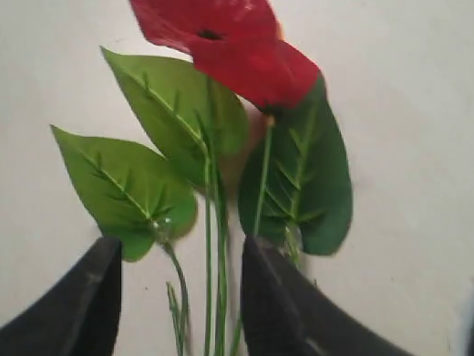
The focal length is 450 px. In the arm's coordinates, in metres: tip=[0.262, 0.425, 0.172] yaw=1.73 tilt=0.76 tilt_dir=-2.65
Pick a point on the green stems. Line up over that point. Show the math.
Green stems: at (221, 306)
Spot straight below the gripper: (262, 298)
Offset right in the image ≈ -0.025 m
Offset up in the image ≈ -0.005 m
Image right, in the arm's axes = (cos(yaw), sin(yaw)) = (cos(1.73), sin(1.73)) = (-0.159, 0.987)
Image up, in the arm's axes = (-sin(yaw), cos(yaw)) = (-0.987, -0.159)
Move = offset right * image right + offset up * image up = -0.025 * (-0.159, 0.987) + (-0.005) * (-0.987, -0.159) = (0.009, -0.024) m
Target = tip + move = (0.262, 0.425) + (0.009, -0.024) = (0.271, 0.401) m
Distance to move = sqrt(0.009^2 + (-0.024)^2) = 0.026 m
Lined up to begin with (within 0.02 m)? 0.026 >= 0.02, so no
